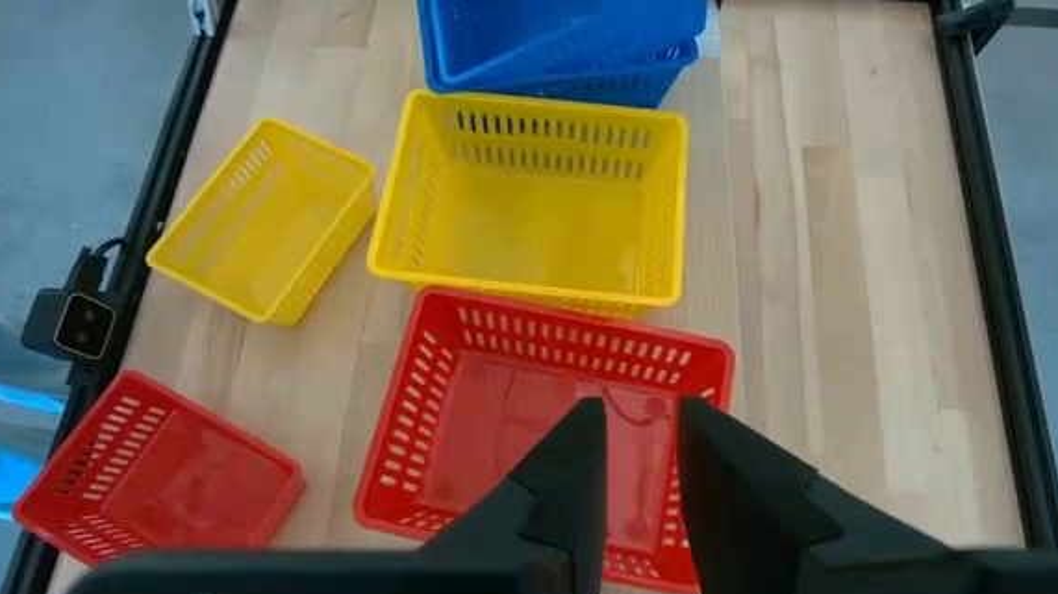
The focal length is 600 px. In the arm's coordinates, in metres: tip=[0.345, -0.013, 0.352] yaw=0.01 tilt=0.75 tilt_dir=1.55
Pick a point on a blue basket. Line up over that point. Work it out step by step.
Blue basket: pixel (560, 41)
Going straight down, the gripper lands at: (571, 546)
Gap right in the image ≈ -0.012 m
Gap up in the image ≈ 0.253 m
Image right, in the arm's axes = (cos(yaw), sin(yaw)) = (cos(0.01), sin(0.01)) = (1.000, 0.010)
Image up, in the arm's axes = (-sin(yaw), cos(yaw)) = (-0.010, 1.000)
Move = gap right * image right + gap up * image up = -0.012 * (1.000, 0.010) + 0.253 * (-0.010, 1.000) = (-0.015, 0.253) m
New position = tip + move = (0.345, -0.013) + (-0.015, 0.253) = (0.330, 0.240) m
Length of the move = sqrt((-0.015)^2 + 0.253^2) = 0.253 m
Lined up before moving (within 0.02 m)? 0.253 >= 0.02, so no
